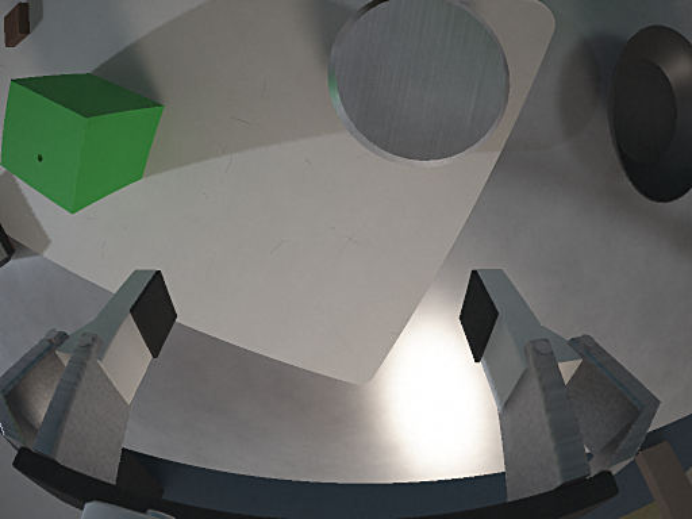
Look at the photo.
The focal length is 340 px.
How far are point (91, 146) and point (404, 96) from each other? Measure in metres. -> 0.146
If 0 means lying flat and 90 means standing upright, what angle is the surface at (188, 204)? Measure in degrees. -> 0
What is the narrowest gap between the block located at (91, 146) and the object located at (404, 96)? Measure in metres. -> 0.102
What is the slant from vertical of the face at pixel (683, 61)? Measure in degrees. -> 38
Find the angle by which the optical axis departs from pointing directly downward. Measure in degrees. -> 27
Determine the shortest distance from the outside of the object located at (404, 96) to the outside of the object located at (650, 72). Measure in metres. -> 0.065
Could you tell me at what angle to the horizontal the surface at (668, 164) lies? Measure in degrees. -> 46
